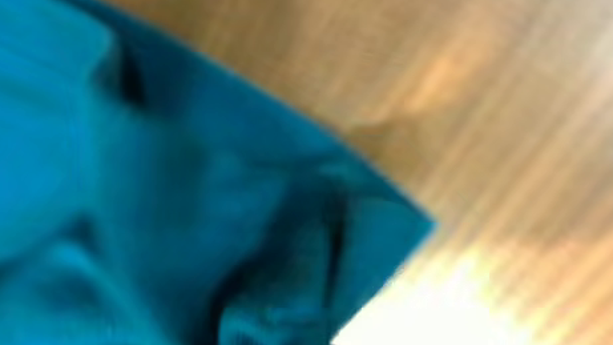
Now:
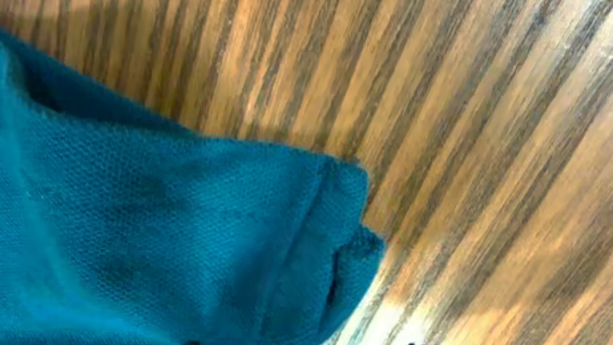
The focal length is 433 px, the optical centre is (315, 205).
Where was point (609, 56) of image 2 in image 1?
out of view
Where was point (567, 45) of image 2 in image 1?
out of view
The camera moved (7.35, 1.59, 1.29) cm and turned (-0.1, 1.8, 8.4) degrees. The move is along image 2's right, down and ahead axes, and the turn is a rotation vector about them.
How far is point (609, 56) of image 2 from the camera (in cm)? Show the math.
In image 1: out of view, so can't triangulate
Estimated depth: about 8.2 cm
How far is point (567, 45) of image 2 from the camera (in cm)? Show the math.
In image 1: out of view, so can't triangulate
Estimated depth: about 8.2 cm
